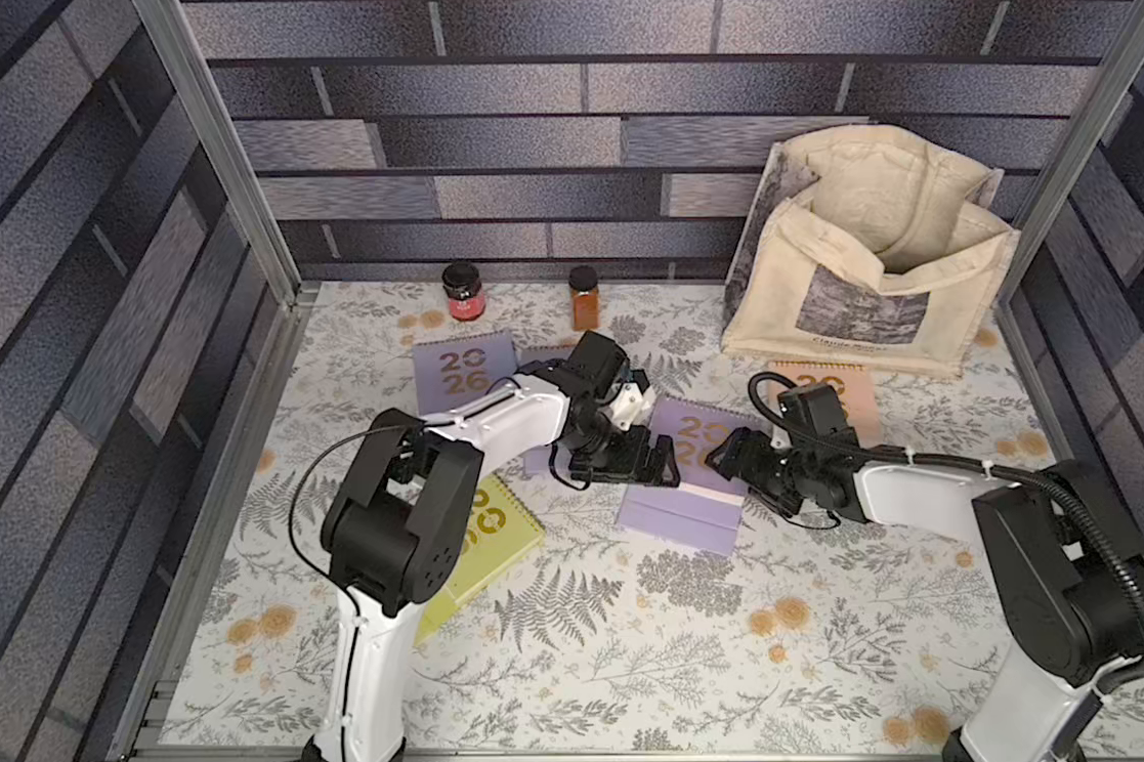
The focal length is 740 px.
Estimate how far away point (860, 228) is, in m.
1.15
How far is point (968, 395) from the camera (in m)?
1.10
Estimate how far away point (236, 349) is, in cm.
113.4
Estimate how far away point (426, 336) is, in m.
1.17
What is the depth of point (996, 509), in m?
0.52
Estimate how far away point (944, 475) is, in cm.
61.9
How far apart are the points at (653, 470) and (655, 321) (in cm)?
37.0
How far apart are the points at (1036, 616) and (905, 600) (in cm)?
42.2
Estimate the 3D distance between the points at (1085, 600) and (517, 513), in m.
0.64
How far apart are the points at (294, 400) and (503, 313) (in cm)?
33.8
